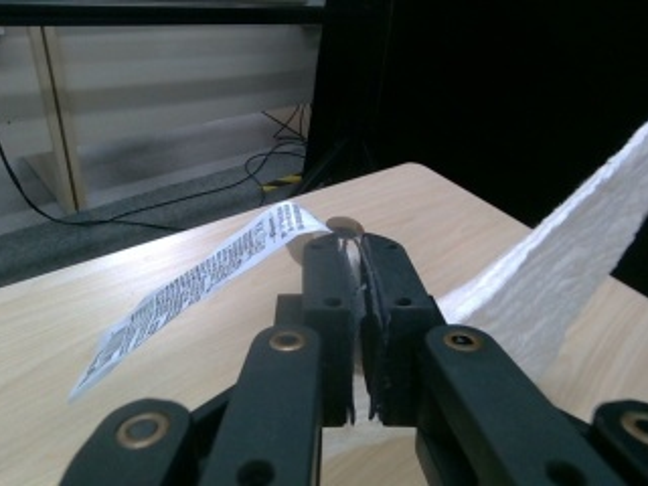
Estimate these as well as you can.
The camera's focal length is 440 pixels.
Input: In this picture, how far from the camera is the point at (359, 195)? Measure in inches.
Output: 24.7 in
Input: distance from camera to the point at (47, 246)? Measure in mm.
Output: 1315 mm
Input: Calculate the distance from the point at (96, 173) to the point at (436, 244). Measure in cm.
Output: 151.3 cm
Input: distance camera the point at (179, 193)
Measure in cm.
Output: 166.3 cm
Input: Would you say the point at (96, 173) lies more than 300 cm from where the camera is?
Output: no
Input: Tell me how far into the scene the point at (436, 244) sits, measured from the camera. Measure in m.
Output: 0.568 m
